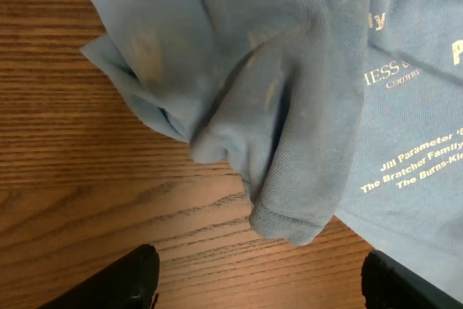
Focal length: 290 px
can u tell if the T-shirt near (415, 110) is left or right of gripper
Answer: Right.
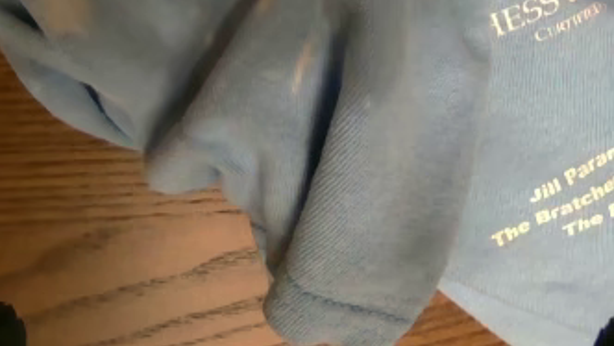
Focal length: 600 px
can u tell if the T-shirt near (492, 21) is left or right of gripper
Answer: Right.
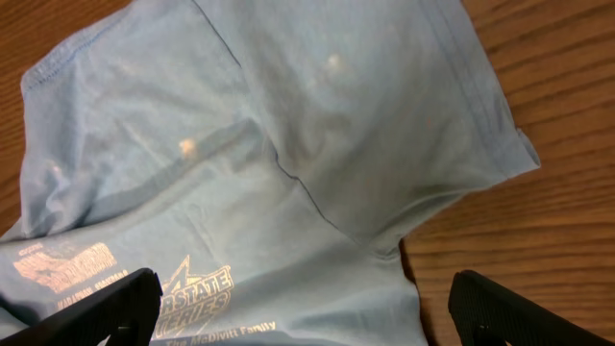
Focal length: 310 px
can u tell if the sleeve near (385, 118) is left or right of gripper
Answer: Right.
